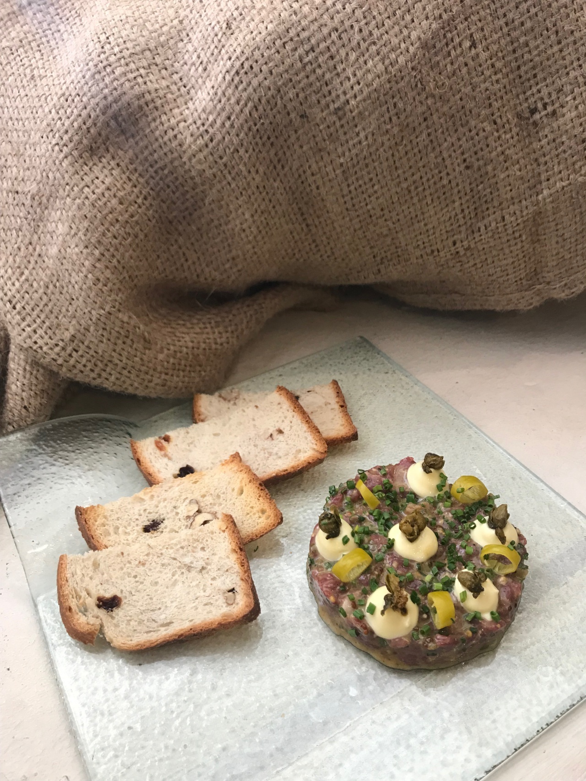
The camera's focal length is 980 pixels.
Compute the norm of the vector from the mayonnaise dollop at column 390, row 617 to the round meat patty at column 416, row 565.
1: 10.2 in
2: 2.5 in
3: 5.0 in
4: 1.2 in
4
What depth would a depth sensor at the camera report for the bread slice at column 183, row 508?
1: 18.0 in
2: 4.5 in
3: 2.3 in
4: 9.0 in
1
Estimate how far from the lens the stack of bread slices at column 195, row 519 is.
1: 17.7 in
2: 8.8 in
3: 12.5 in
1
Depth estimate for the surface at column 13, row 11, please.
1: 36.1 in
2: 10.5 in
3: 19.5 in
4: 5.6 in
3
